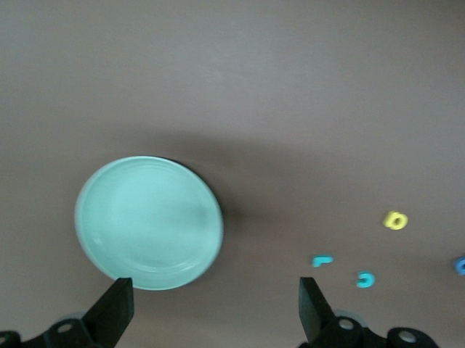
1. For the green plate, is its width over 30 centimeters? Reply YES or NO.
NO
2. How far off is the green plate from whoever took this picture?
about 40.5 centimeters
